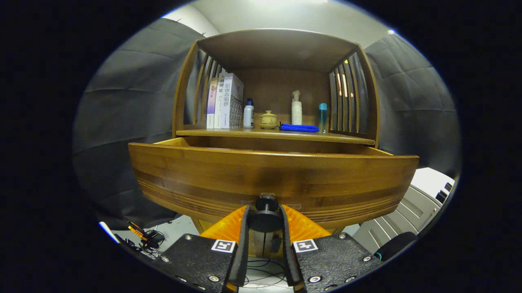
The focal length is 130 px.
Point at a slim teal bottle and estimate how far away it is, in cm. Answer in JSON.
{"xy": [322, 117], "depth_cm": 50.2}
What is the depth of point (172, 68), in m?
0.646
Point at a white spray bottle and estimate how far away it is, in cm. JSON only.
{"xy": [296, 108], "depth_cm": 51.2}
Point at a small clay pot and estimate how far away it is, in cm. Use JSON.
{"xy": [268, 120], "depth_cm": 49.9}
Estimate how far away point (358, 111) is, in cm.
33.3
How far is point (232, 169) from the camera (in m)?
0.142
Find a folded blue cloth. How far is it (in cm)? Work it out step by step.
Position in the image: (299, 127)
Endpoints: (280, 126), (319, 129)
Size in the image = sqrt((319 - 280)**2 + (129 - 126)**2) = 39 px
Actual size ~ 13.8 cm
Depth = focal length * actual size / size in the image = 130 * 13.8 / 39 = 46.0 cm
